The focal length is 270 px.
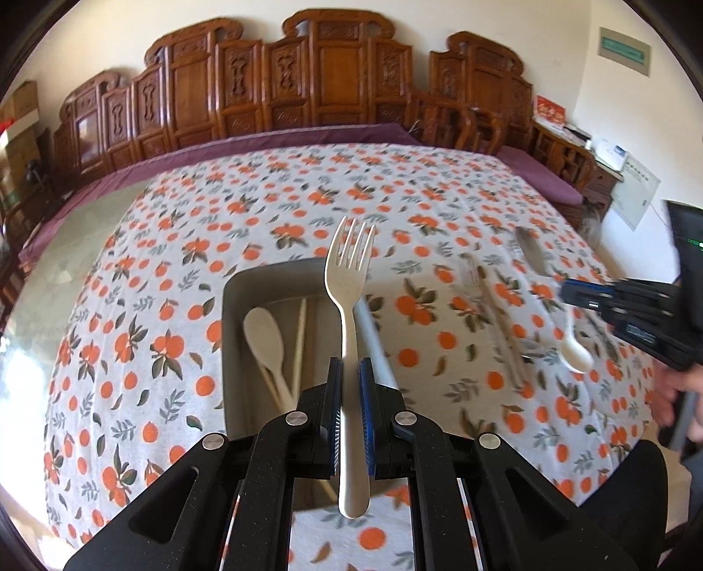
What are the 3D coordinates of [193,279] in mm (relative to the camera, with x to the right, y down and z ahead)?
(-203, -25, 305)

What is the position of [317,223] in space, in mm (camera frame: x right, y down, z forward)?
(-49, -110, 382)

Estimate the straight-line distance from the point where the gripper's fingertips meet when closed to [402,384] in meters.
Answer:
0.12

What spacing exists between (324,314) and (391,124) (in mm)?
1206

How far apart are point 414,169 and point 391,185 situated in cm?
10.7

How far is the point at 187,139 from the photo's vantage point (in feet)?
3.15

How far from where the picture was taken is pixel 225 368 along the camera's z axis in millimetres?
184

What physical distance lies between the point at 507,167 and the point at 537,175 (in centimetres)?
43.8

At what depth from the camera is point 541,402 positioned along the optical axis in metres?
0.22

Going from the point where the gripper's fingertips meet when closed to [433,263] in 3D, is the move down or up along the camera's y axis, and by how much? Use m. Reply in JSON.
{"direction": "up", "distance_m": 0.081}

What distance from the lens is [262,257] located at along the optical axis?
0.33 m

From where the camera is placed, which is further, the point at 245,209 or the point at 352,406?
the point at 245,209

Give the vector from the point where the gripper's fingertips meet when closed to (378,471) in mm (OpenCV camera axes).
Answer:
(8, 15, -64)

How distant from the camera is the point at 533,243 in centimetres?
39.5

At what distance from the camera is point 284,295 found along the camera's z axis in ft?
0.92

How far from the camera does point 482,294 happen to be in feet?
1.02

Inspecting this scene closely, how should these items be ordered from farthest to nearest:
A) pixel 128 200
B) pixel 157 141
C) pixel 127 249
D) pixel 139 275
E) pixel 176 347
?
pixel 157 141 > pixel 128 200 > pixel 127 249 > pixel 139 275 > pixel 176 347

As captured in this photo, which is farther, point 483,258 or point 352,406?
point 483,258

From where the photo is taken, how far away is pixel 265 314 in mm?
249

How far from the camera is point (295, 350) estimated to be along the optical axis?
9.83 inches

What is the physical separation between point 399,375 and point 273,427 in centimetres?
18.4

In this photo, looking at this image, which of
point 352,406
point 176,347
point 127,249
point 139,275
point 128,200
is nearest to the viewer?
point 352,406

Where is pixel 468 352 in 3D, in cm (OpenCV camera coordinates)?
(12.2, 5.6, 25.9)

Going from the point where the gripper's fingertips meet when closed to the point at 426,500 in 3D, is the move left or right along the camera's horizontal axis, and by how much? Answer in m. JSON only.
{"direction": "right", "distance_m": 0.018}

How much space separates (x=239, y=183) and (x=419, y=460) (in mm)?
539

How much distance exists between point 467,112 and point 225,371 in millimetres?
921

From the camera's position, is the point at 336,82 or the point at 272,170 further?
the point at 336,82
